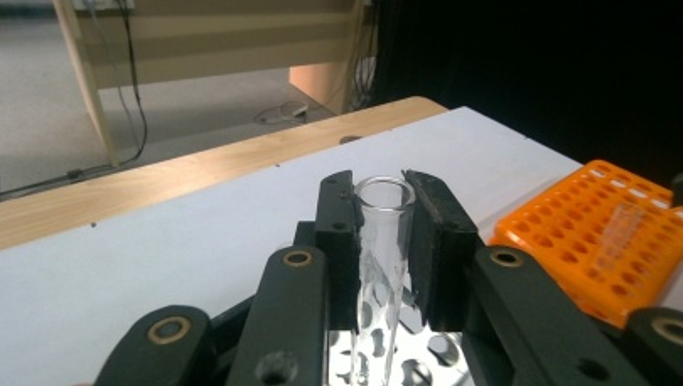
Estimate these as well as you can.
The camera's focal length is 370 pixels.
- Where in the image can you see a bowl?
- I can't find the bowl in this picture.
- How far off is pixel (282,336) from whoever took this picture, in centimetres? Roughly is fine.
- The picture puts pixel (282,336) at a depth of 5 cm.
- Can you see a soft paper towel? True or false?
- false
